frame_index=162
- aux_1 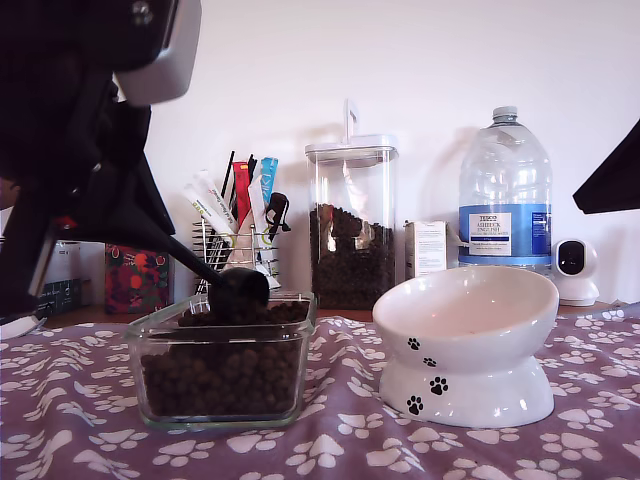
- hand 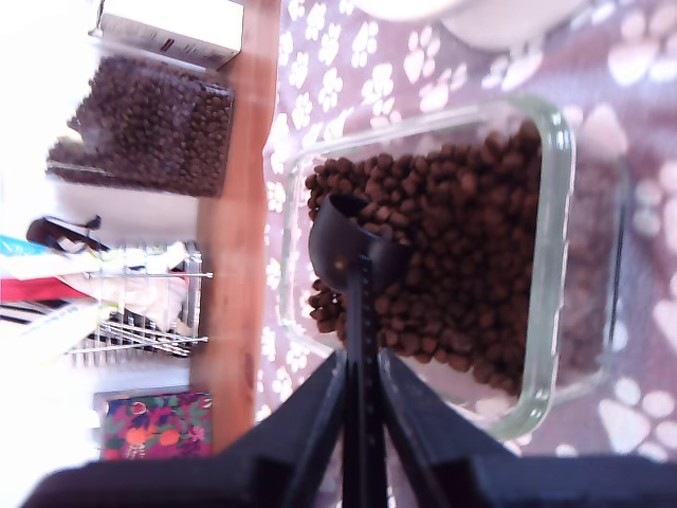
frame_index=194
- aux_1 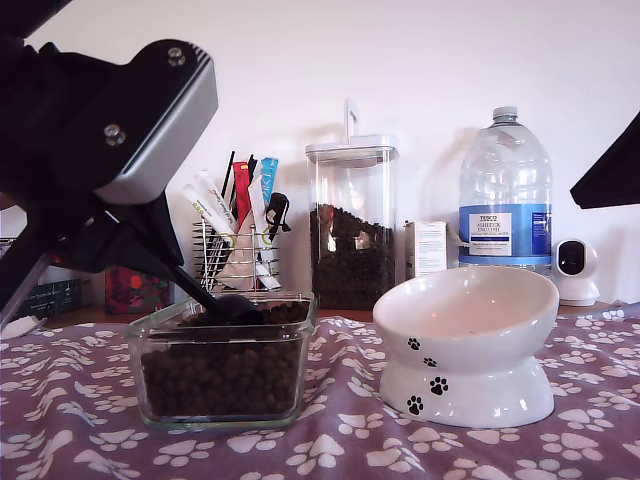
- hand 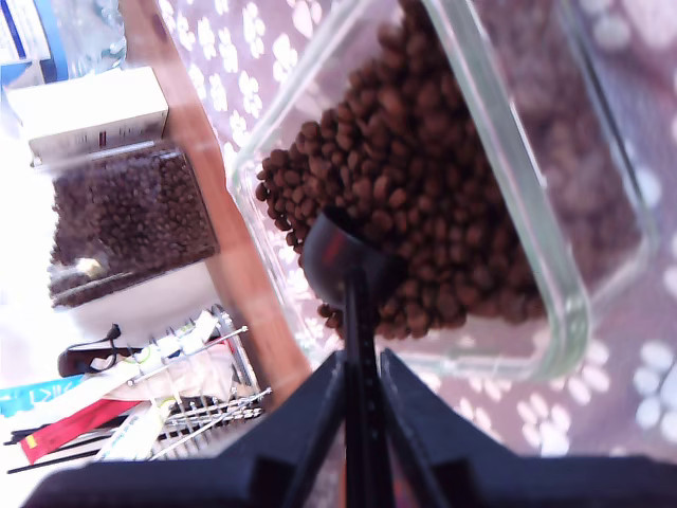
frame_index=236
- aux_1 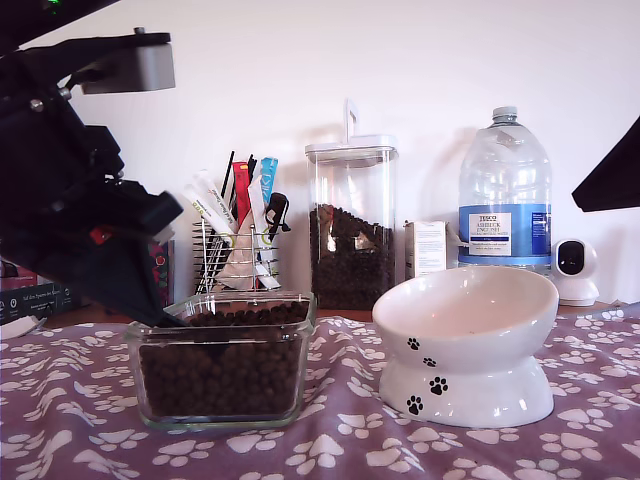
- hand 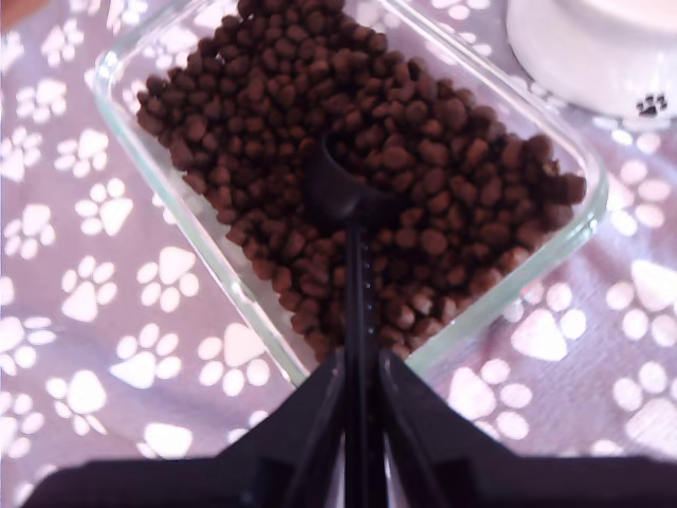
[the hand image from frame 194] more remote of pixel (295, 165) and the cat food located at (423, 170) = pixel (295, 165)
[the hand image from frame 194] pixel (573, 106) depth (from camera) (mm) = 150
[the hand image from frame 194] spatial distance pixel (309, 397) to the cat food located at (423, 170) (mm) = 98
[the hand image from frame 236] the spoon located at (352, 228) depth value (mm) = 176
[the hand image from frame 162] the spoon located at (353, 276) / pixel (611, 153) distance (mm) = 111
